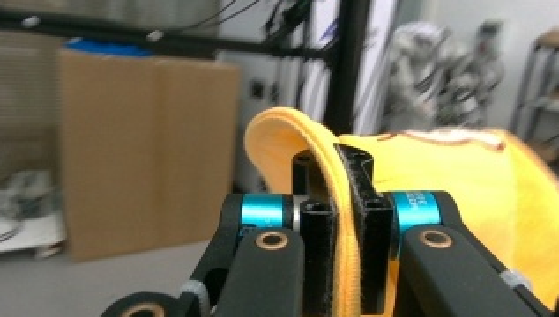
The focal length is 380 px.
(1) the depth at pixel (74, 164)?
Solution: About 154.3 cm from the camera.
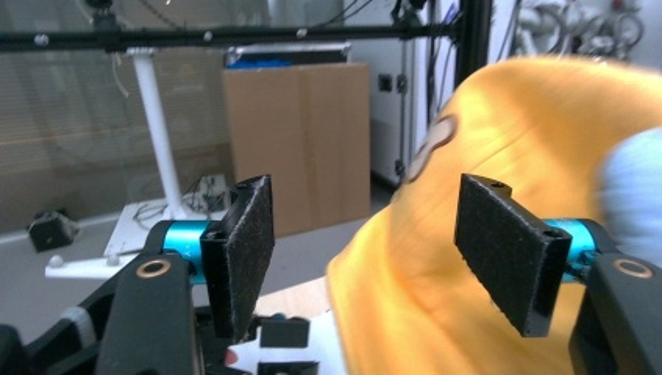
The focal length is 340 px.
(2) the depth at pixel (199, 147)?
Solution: About 227.3 cm from the camera.
